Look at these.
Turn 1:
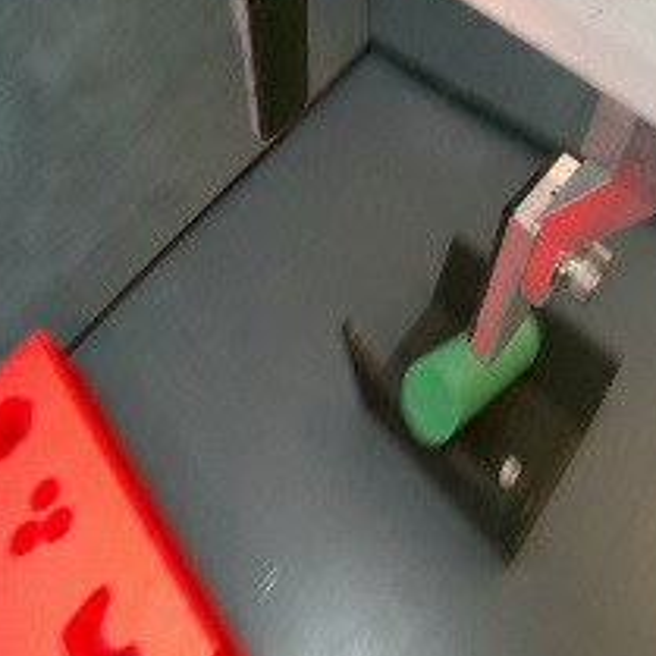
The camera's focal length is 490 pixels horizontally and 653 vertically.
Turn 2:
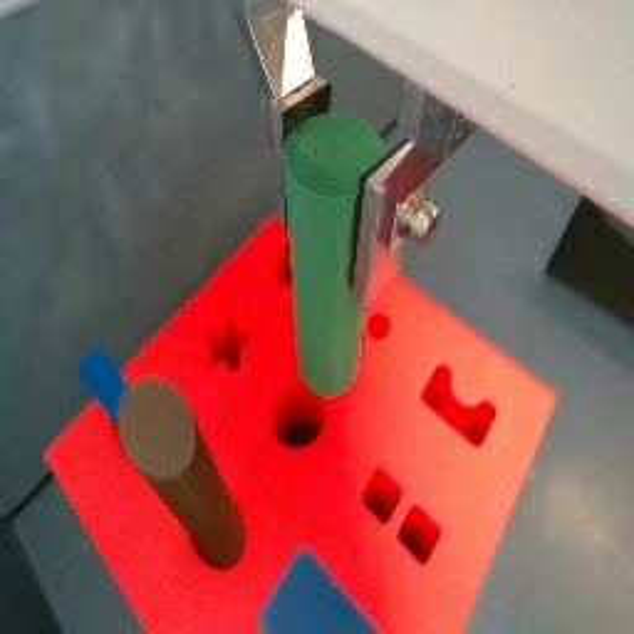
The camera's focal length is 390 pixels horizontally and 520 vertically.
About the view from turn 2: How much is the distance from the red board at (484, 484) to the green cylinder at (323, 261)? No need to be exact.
about 155 millimeters
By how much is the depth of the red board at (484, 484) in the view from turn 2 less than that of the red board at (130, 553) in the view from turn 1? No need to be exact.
54 millimeters
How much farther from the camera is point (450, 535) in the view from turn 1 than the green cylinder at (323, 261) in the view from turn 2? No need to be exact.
159 millimeters
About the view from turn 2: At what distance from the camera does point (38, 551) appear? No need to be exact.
about 258 millimeters
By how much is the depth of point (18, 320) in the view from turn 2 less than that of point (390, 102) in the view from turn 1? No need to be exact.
195 millimeters
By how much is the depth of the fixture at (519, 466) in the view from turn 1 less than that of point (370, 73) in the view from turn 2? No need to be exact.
145 millimeters
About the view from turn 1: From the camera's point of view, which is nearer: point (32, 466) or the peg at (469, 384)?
the peg at (469, 384)
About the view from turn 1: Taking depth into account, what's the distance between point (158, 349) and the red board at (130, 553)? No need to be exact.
about 147 millimeters
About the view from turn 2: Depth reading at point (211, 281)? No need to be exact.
about 296 millimeters
